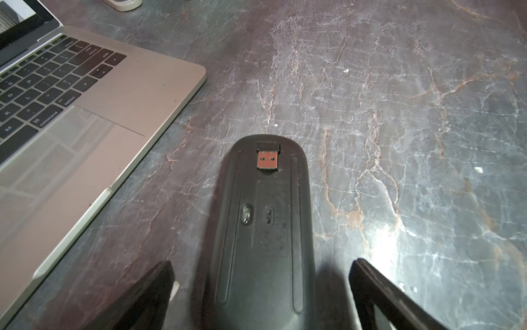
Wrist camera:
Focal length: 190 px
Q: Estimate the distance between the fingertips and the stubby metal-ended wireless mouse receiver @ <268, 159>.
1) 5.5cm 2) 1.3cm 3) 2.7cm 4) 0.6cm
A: 1
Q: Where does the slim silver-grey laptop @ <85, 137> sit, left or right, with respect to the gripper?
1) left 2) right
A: 1
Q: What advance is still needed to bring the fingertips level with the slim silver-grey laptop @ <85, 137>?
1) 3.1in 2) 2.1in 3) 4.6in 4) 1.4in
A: 1
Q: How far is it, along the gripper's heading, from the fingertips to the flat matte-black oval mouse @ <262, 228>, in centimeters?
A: 0.8cm
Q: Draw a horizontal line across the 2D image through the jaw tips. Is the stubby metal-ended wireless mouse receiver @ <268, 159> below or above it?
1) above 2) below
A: 1
